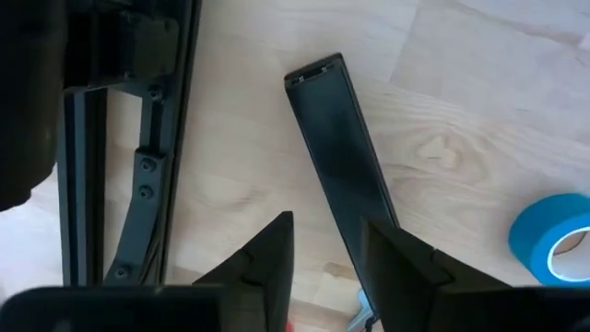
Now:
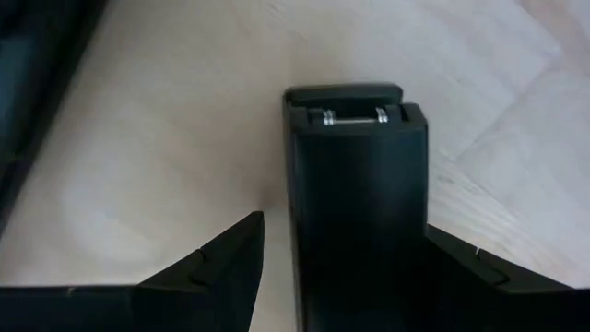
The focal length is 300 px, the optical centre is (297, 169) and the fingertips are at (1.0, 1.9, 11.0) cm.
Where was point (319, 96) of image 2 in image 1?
[298, 72]
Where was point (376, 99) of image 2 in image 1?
[326, 63]
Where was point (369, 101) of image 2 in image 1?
[320, 66]
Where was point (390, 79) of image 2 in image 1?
[332, 51]
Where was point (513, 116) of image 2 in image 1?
[412, 44]
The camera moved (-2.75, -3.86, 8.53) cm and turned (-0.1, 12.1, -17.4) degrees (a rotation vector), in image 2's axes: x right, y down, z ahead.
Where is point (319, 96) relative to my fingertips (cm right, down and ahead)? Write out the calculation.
Same point in image 1: (298, 72)
Lens distortion: small
With the camera's turn undone = (298, 72) rotated by (0.1, -12.1, 17.4) degrees = (265, 65)
Shift in x = 265 - 319 = -54 px
Pixels from centre = 265 - 297 = -32 px
Depth = (focal length * move right - pixels from centre * move ahead) / shift = (300 * (-2.75) - (-32) * 8.53) / (-54) = (-825 - (-272.96)) / (-54) = -552.04 / (-54) = 10.2 cm
Right of the camera = (x - centre x) * depth / focal length = (319 - 297) * 10.2 / 300 = 0.7 cm
Down from the camera = (y - centre y) * depth / focal length = (96 - 169) * 10.2 / 300 = -2.5 cm
Offset = (right, down, depth) - fingertips = (0.7, -2.5, 10.2) - (1.0, 1.9, 11.0) = (-0.3, -4.4, -0.8) cm
Would the fingertips close on that exact spot? no
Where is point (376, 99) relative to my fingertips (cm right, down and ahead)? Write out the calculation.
Same point in image 1: (326, 63)
Lens distortion: small
With the camera's turn undone = (326, 63) rotated by (0.1, -12.1, 17.4) degrees = (294, 67)
Shift in x = 294 - 376 = -82 px
Pixels from centre = 294 - 297 = -3 px
Depth = (focal length * move right - pixels from centre * move ahead) / shift = (300 * (-2.75) - (-3) * 8.53) / (-82) = (-825 - (-25.59)) / (-82) = -799.41 / (-82) = 9.7 cm
Right of the camera = (x - centre x) * depth / focal length = (376 - 297) * 9.7 / 300 = 2.6 cm
Down from the camera = (y - centre y) * depth / focal length = (99 - 169) * 9.7 / 300 = -2.3 cm
Offset = (right, down, depth) - fingertips = (2.6, -2.3, 9.7) - (1.0, 1.9, 11.0) = (1.6, -4.2, -1.3) cm
Would the fingertips close on that exact spot? no
